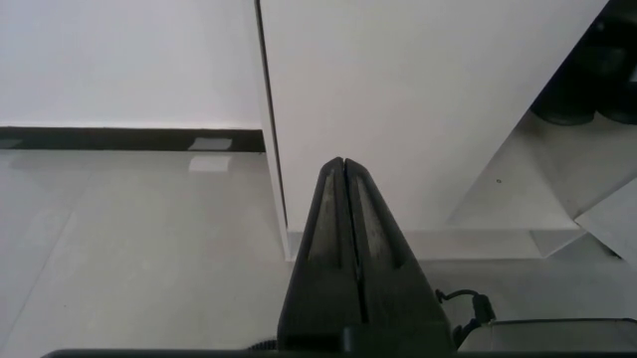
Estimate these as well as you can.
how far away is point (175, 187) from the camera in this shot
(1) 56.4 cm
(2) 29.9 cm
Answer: 1
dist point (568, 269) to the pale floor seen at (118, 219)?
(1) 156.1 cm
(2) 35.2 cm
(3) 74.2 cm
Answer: 3
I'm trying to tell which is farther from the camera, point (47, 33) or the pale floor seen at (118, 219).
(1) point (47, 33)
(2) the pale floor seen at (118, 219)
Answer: 2
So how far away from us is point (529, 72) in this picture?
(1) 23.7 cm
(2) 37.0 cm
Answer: 1
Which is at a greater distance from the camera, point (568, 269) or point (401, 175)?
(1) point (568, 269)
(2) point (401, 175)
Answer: 1
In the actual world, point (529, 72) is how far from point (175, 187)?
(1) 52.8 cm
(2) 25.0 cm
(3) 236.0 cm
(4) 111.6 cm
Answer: 1
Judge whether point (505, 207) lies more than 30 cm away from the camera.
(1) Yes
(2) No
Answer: 1
